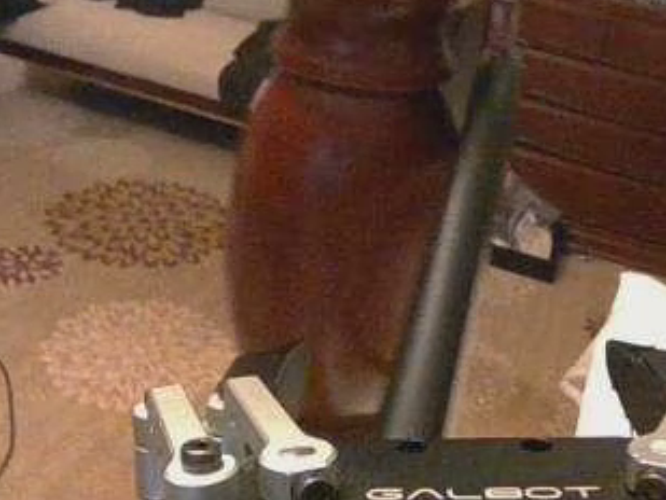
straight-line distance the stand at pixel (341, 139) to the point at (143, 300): 2.20 metres
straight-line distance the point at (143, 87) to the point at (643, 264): 1.91 metres
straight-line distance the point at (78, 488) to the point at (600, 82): 1.98 metres
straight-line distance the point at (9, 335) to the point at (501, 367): 1.26 metres
